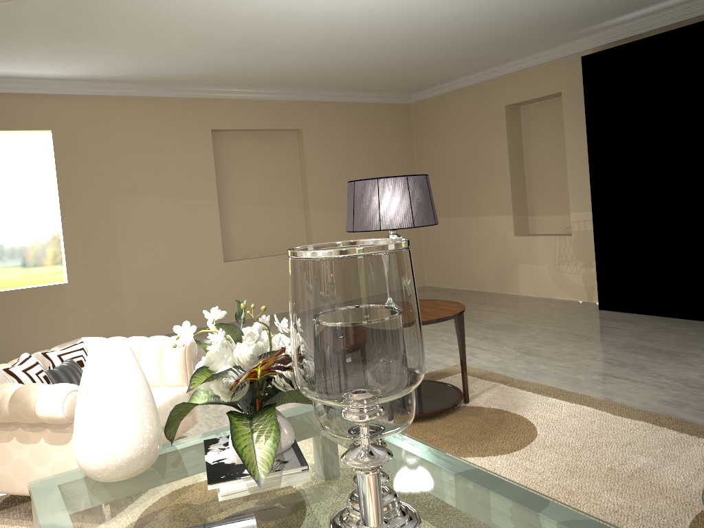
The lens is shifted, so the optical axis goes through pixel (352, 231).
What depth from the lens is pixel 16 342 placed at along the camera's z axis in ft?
16.8

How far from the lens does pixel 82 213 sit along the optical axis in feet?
17.8

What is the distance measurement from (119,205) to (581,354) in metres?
4.11

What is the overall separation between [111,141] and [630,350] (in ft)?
15.0

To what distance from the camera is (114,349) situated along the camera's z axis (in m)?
1.92

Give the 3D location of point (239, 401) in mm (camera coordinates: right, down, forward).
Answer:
(-320, 486, 1735)

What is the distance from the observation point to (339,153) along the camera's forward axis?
6.88 meters

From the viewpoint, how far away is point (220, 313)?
6.12ft

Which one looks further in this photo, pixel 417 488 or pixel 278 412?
pixel 417 488

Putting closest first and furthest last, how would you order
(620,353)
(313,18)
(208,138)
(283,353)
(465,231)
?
1. (283,353)
2. (620,353)
3. (313,18)
4. (208,138)
5. (465,231)

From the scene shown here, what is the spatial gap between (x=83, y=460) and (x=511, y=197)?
5.19 metres

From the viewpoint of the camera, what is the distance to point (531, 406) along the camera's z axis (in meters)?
2.98

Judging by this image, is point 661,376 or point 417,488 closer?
point 661,376

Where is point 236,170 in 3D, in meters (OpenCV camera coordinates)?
(-1.20, -0.64, 6.36)

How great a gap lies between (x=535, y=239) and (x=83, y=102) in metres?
4.43

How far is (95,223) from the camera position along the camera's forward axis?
548 cm

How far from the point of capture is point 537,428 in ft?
8.83

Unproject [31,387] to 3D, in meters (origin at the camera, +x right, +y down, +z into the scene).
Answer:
(-1.08, 0.53, 2.06)

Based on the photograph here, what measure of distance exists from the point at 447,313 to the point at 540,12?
2.68m

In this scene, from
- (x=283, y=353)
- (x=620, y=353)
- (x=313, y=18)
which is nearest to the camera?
(x=283, y=353)

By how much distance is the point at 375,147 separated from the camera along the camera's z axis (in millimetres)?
7138

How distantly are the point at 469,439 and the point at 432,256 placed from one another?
4.80 metres

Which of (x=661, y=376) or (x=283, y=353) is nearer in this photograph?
(x=283, y=353)
